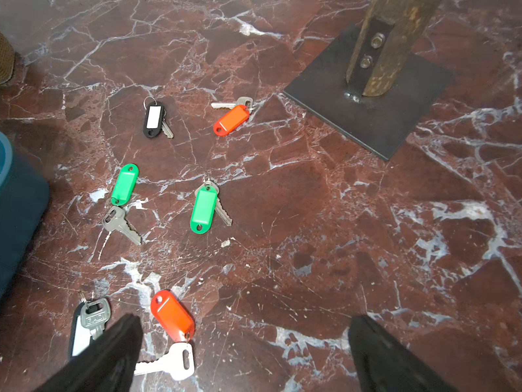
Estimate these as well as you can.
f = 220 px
After releasing the orange-red tag at (237, 115), which way in the camera image should the wrist move to get to the green tag at (126, 180), left or right? left
Scanning this photo from top to bottom, which do you reach first, the black tag at (155, 113) or the red-tagged key at (170, 312)? the black tag
Does hugging the right side of the frame give more or less clearance from the black tag at (155, 113) than hugging the left side? more
Shove the orange-red tag at (237, 115) toward the green tag at (126, 180): does it go left or right in this picture? left
